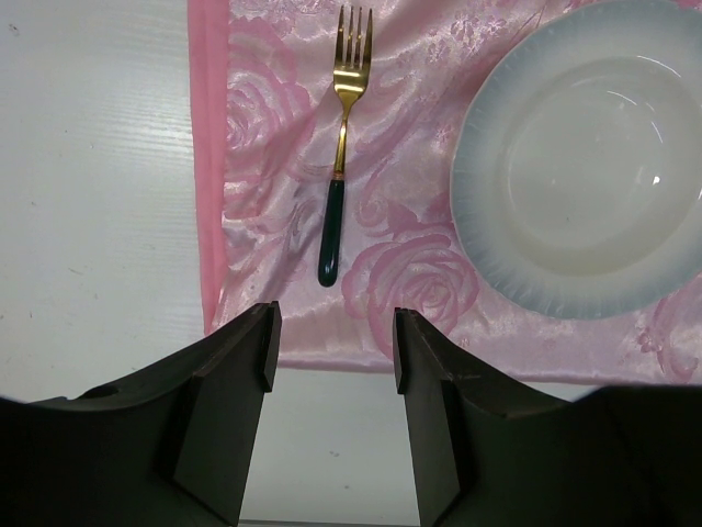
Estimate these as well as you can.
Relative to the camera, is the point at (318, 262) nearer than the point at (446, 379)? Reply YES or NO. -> NO
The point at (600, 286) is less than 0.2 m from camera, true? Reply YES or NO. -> NO
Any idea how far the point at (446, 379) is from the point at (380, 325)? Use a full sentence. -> Between the point at (446, 379) and the point at (380, 325), the distance is 0.265 m.
